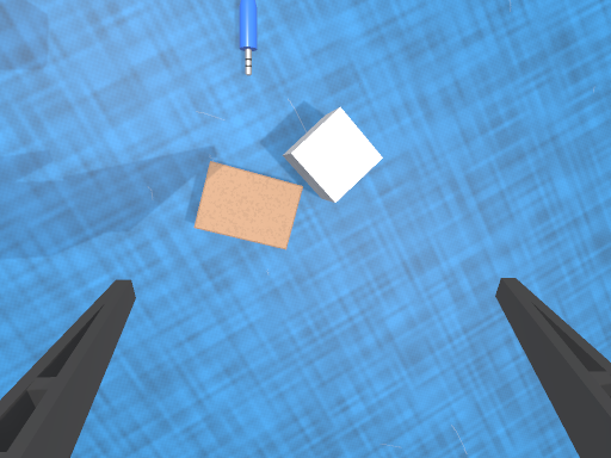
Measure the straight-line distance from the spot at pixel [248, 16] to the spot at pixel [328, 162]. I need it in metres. 0.09
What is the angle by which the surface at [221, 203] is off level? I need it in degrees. 0
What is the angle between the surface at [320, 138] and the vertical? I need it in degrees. 89
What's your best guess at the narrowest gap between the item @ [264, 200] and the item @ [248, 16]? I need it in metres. 0.05
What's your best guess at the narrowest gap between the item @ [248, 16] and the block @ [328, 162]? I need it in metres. 0.05
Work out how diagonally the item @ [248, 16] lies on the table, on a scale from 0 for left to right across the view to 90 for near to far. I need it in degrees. 89
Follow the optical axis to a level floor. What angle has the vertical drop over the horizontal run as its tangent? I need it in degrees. 77
